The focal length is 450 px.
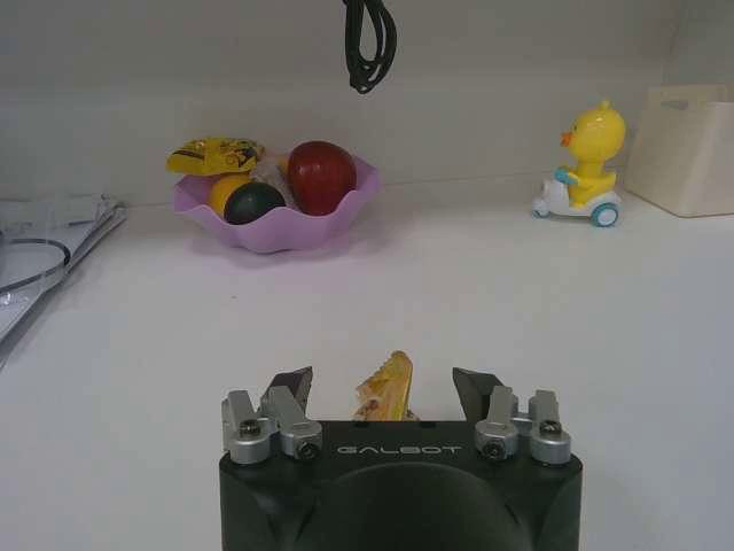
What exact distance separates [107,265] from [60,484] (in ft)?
0.851

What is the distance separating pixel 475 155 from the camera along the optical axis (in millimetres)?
623

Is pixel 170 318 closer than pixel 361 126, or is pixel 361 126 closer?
pixel 170 318

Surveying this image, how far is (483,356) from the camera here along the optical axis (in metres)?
0.304

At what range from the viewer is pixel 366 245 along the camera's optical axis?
1.501 ft

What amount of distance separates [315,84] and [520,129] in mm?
284

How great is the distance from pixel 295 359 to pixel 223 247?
0.207 meters

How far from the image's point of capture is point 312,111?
555 mm

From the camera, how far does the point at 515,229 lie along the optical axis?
487 millimetres

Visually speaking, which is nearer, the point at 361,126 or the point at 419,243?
the point at 419,243

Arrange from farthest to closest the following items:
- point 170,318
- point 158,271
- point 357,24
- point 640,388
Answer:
point 158,271 → point 170,318 → point 357,24 → point 640,388

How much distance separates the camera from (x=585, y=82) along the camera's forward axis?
59.6 cm

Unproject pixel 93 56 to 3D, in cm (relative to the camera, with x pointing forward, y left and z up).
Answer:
(48.8, 29.4, 24.5)

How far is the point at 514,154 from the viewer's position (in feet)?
2.073

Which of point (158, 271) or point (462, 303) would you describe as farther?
point (158, 271)

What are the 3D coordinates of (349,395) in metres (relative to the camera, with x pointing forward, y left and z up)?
(0.275, 0.007, -0.071)

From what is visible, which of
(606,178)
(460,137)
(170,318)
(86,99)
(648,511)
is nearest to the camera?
(648,511)

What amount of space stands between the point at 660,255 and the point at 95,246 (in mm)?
569

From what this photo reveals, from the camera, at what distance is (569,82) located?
1.942 feet

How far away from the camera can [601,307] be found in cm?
35.1

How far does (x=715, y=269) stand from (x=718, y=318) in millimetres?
88

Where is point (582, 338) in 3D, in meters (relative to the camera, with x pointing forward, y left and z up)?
(0.317, -0.157, -0.042)

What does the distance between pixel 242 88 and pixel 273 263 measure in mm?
238
